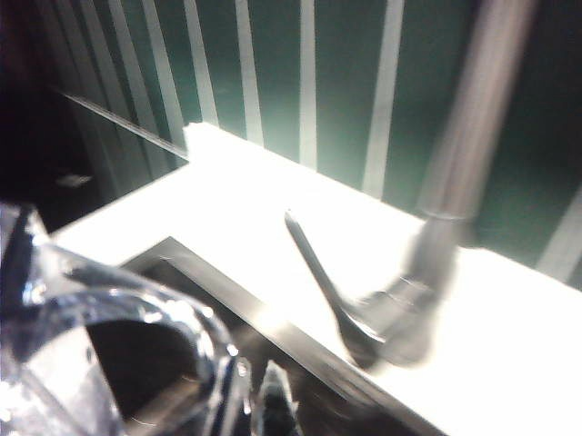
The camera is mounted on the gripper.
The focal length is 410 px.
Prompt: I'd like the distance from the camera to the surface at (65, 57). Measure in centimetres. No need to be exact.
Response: roughly 69 centimetres

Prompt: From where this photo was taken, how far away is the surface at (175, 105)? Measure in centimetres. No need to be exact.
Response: roughly 53 centimetres

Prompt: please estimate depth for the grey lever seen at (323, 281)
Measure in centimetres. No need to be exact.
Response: roughly 24 centimetres

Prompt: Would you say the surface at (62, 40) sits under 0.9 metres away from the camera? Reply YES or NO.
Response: YES

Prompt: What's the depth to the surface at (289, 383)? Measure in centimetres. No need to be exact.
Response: roughly 31 centimetres

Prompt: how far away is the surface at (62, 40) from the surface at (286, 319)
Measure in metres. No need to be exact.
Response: roughly 0.61 metres

